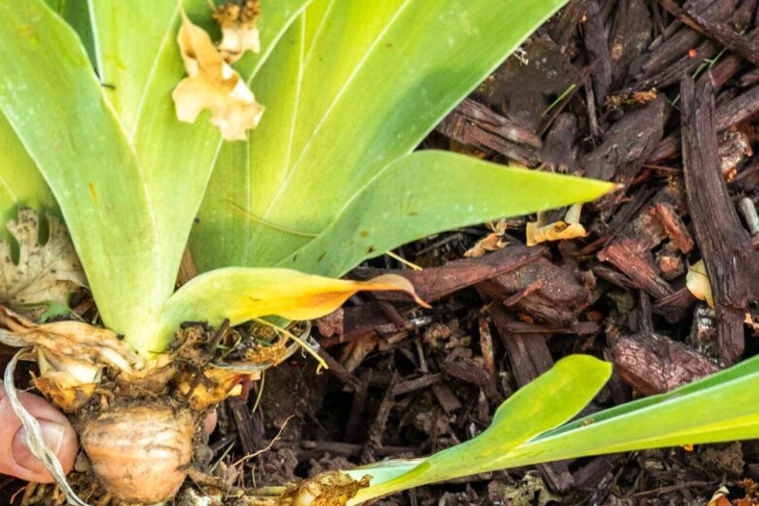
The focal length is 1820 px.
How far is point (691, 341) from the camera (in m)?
0.665
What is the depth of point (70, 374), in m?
0.574
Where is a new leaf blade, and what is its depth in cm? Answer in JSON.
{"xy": [432, 207], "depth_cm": 51.1}
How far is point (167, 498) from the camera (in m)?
0.601
